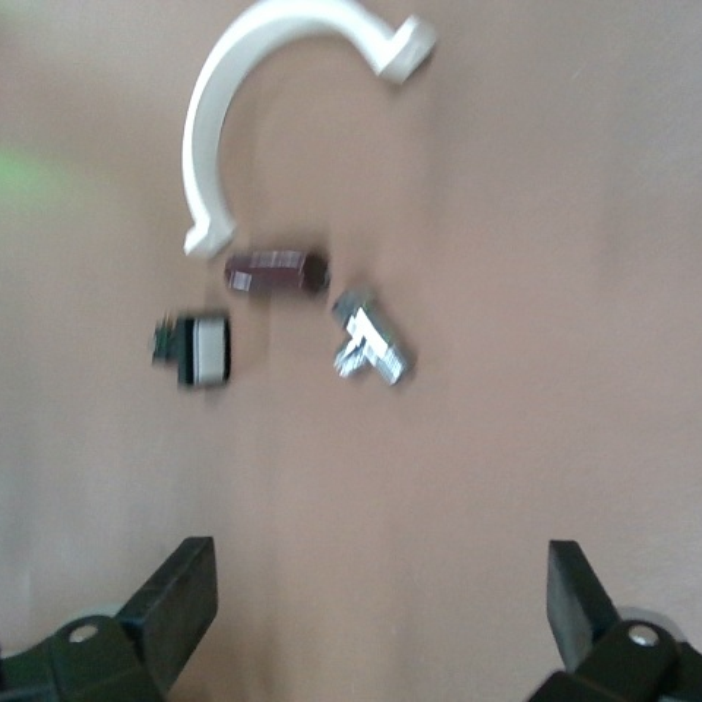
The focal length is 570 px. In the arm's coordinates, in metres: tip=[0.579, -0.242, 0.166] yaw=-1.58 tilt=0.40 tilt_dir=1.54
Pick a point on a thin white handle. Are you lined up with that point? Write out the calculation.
Thin white handle: pixel (274, 22)
Where the gripper would land: (515, 444)
Offset right in the image ≈ -0.142 m
Offset up in the image ≈ 0.251 m
Image right, in the arm's axes = (cos(yaw), sin(yaw)) = (cos(-1.58), sin(-1.58)) = (-0.009, -1.000)
Image up, in the arm's axes = (-sin(yaw), cos(yaw)) = (1.000, -0.009)
Move = offset right · image right + offset up · image up = -0.142 · (-0.009, -1.000) + 0.251 · (1.000, -0.009) = (0.252, 0.140) m
Goal = tip + move = (0.579, -0.242) + (0.252, 0.140) = (0.831, -0.102) m
Length of the move = √(0.252² + 0.140²) = 0.288 m
Lined up (within 0.02 m)? 0.288 ≥ 0.02, so no
